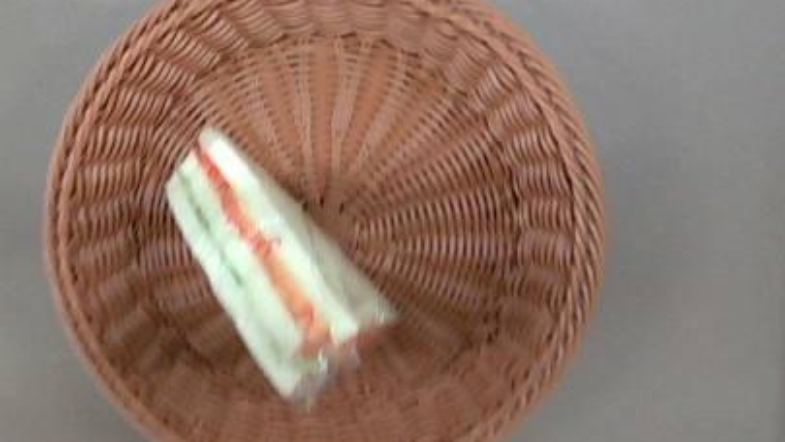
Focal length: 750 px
The sandwich has a width of 6.0 centimeters.
The range from the camera to the sandwich is 35.1 centimeters.
